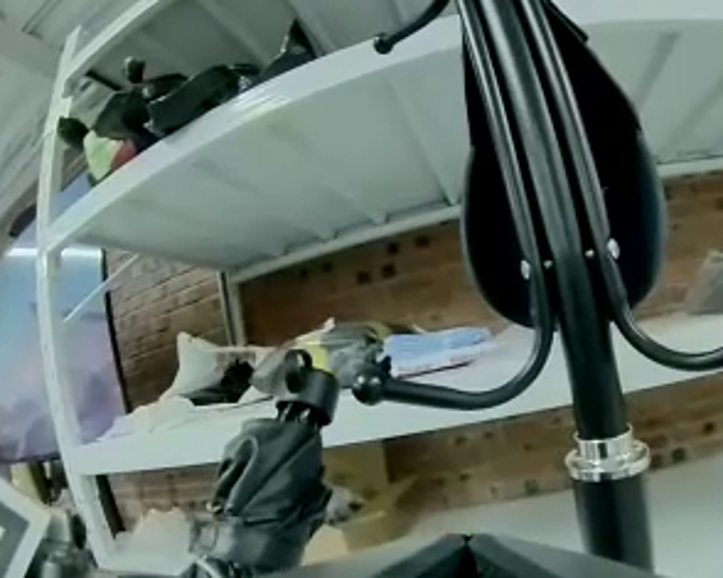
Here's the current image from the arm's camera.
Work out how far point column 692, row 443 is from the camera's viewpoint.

27.4 inches

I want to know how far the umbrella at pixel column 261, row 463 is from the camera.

7.8 inches

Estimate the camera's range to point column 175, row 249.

36.7 inches

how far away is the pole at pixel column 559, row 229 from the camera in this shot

7.7 inches

